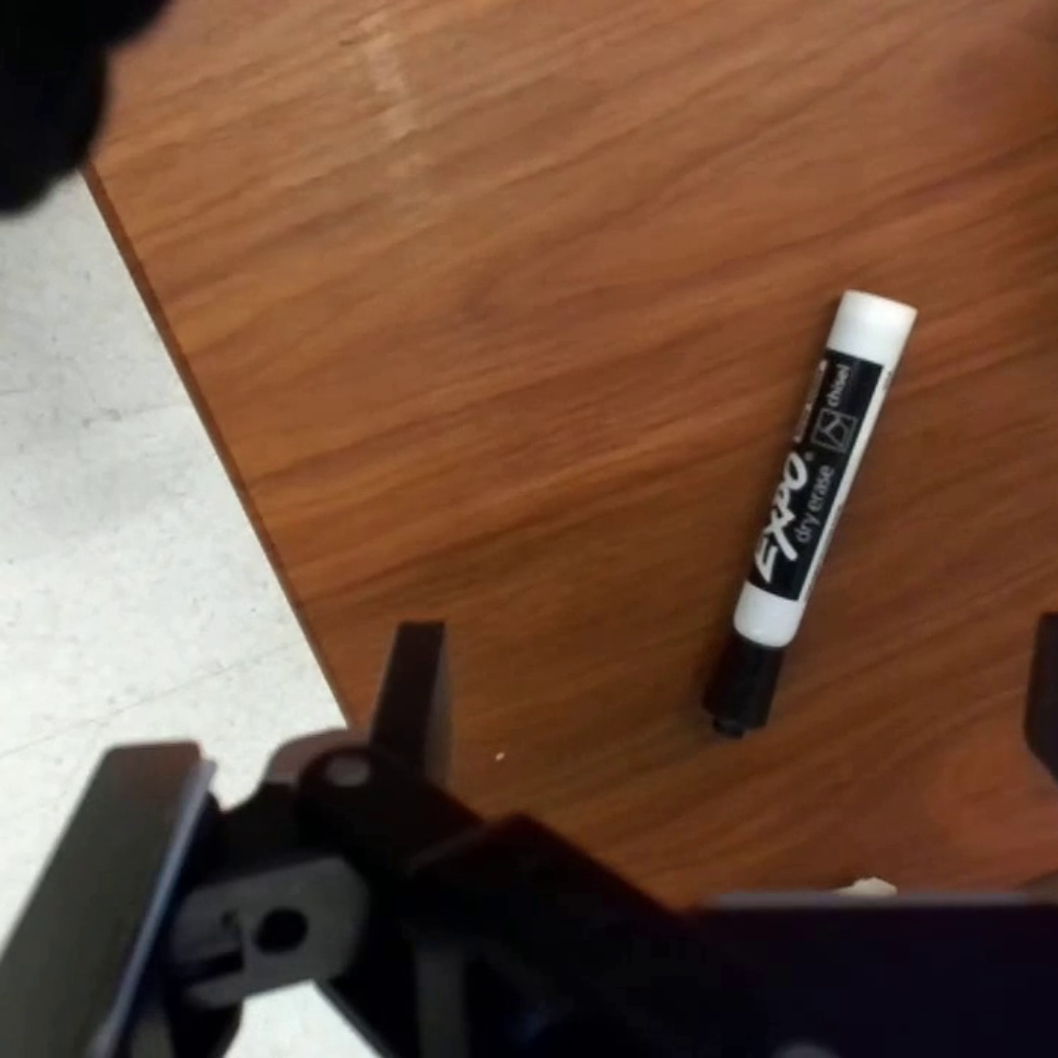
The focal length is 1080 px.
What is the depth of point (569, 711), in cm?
31.1
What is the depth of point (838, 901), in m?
0.10
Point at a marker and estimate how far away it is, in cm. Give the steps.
Location: (873, 321)
Edges: (722, 732), (882, 299)
Apparent span = √((882 − 722)² + (732 − 299)²) = 462 px
Physical span ≈ 12.3 cm
Distance = focal length × physical span ÷ apparent span = 1080 × 12.3 ÷ 462 = 28.8 cm
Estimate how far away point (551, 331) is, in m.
0.28
